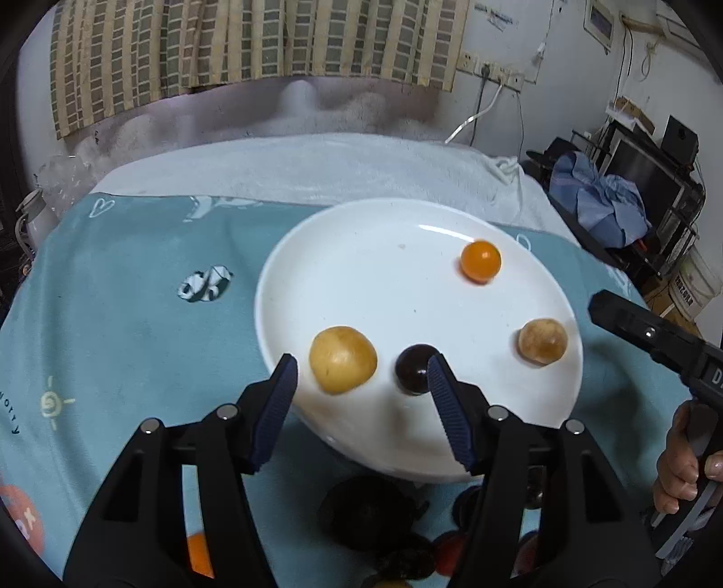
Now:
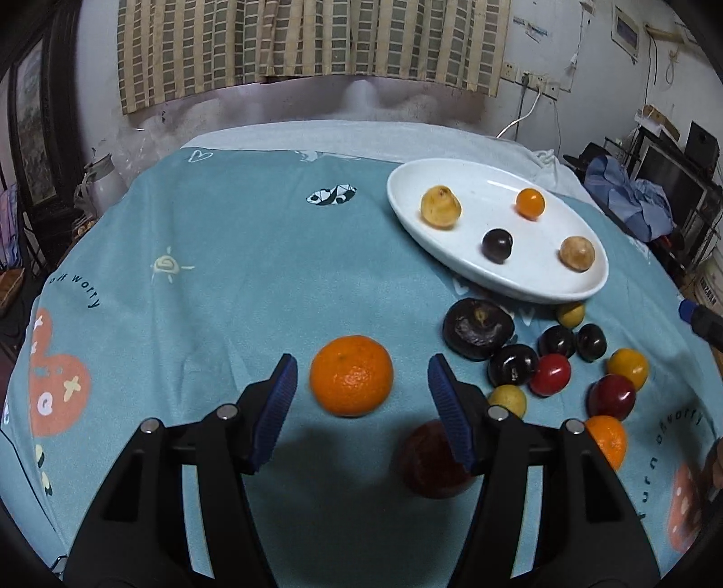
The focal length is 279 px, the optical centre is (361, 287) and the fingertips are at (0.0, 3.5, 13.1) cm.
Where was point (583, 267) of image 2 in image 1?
[551, 360]
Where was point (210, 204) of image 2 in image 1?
[89, 298]
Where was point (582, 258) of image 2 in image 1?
[551, 349]
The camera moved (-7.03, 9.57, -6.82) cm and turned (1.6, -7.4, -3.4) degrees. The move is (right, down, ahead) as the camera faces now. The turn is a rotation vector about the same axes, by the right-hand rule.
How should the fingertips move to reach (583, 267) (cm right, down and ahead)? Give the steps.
In image 1: (551, 360)
Lens distortion: too large to triangulate
Depth by eye ≈ 21.7 cm
Right of the camera ≈ 22.7 cm
Down from the camera ≈ -2.0 cm
From the fingertips = (right, down, depth) - fingertips = (22.7, -2.0, 21.7) - (0.0, 3.5, 13.1) = (22.7, -5.5, 8.6) cm
Between the fingers? no
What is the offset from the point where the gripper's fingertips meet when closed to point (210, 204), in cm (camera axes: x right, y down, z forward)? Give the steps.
In image 1: (89, 298)
Lens distortion: too large to triangulate
Depth by eye ≈ 27.6 cm
Right of the camera ≈ -17.3 cm
Down from the camera ≈ -9.5 cm
From the fingertips = (right, down, depth) - fingertips = (-17.3, -9.5, 27.6) - (0.0, 3.5, 13.1) = (-17.3, -13.0, 14.5) cm
Between the fingers? no
